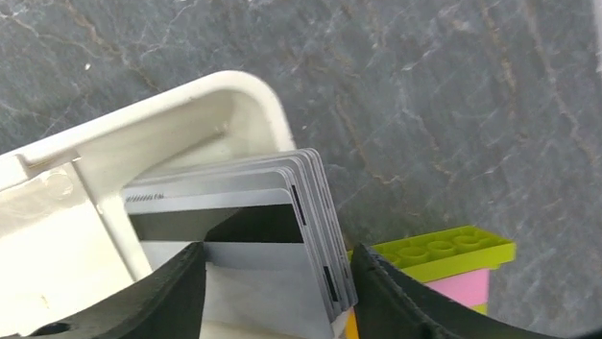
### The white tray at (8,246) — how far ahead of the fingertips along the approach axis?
0.6 cm more.

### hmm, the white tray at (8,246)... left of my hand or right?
My answer: left.

